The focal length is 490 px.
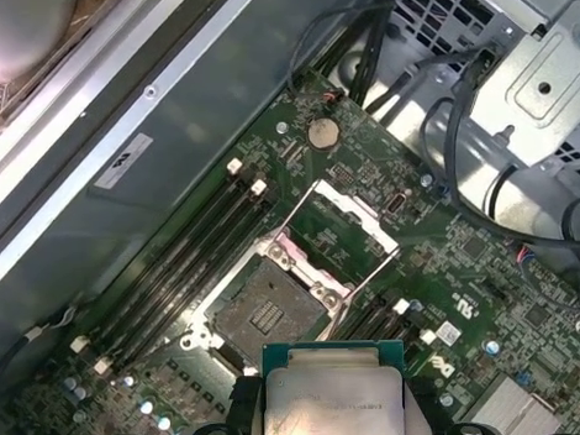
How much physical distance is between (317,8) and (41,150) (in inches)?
8.76

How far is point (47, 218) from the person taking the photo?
17.7 cm

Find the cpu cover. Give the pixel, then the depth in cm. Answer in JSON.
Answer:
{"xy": [342, 224], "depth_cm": 31.9}

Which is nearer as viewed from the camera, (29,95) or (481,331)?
(481,331)

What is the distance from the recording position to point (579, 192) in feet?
1.075

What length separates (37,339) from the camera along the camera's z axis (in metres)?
0.289

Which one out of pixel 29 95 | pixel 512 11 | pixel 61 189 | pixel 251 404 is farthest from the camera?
pixel 29 95

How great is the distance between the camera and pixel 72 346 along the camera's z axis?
0.306 meters

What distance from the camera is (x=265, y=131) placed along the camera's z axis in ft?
1.065

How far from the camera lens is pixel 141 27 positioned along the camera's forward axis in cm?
35.4

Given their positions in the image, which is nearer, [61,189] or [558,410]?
[61,189]

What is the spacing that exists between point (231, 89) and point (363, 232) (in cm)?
12.6

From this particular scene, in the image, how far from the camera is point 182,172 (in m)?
0.289

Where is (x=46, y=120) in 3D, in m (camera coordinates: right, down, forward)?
(-0.177, -0.070, 0.358)

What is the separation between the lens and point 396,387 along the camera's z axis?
0.502 ft

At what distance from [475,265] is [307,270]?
10.9cm

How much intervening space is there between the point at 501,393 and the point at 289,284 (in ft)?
0.484

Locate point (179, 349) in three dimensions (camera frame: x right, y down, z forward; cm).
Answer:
(-7.1, 8.5, 31.9)
